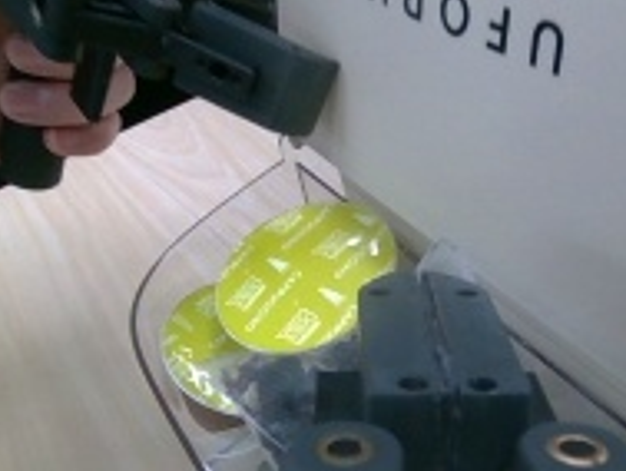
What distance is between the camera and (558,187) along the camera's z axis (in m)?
0.137

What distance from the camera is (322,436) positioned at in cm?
7.4

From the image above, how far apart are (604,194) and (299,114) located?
92 mm

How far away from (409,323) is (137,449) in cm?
24.4

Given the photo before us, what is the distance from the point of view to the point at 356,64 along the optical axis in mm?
187

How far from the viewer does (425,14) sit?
0.514 feet

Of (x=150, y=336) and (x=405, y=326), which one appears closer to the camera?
(x=405, y=326)

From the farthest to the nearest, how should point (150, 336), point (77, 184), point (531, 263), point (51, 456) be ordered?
point (77, 184) > point (51, 456) > point (150, 336) > point (531, 263)

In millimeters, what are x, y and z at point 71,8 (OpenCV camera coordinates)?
(-57, -54, 179)

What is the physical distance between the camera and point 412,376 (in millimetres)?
84

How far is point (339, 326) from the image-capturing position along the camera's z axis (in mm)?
184

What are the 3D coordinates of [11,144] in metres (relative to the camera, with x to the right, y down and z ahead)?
(-0.105, -0.031, 0.260)

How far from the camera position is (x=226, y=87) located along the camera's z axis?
0.193 metres

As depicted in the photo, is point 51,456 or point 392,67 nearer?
point 392,67

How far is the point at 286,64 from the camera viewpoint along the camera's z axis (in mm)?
186

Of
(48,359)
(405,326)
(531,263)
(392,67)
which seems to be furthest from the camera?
(48,359)

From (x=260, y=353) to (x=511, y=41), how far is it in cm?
10.0

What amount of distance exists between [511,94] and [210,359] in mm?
119

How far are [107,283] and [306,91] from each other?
25.0 centimetres

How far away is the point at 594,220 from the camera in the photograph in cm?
13.1

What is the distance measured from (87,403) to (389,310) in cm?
26.8

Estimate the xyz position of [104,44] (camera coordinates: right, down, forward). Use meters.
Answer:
(-0.052, -0.047, 0.188)

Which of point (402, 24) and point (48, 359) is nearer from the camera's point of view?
point (402, 24)
